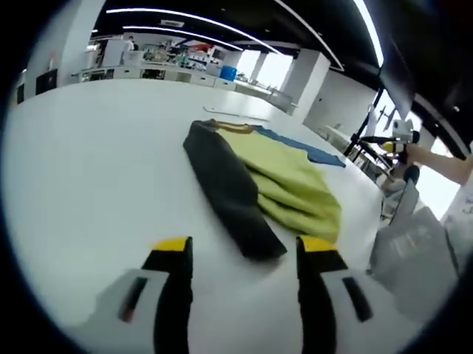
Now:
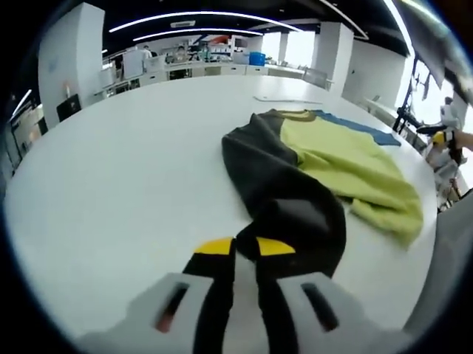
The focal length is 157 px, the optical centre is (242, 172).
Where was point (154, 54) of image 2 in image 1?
[135, 48]
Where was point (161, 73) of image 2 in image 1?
[136, 69]
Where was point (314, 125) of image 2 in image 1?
[249, 138]
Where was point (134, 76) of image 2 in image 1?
[111, 65]
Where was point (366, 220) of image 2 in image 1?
[270, 219]
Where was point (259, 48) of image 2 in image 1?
[235, 63]
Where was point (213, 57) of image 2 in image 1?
[189, 63]
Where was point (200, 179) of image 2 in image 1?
[129, 163]
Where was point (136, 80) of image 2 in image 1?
[112, 70]
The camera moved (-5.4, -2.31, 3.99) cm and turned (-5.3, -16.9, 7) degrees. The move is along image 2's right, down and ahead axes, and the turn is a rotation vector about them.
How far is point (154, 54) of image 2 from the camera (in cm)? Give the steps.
Match in image 1: (135, 48)
Lens distortion: too large to triangulate
Depth by eye ~ 377.0 cm
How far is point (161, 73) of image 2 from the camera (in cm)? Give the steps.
Match in image 1: (136, 69)
Lens distortion: too large to triangulate
Depth by eye ~ 159.2 cm
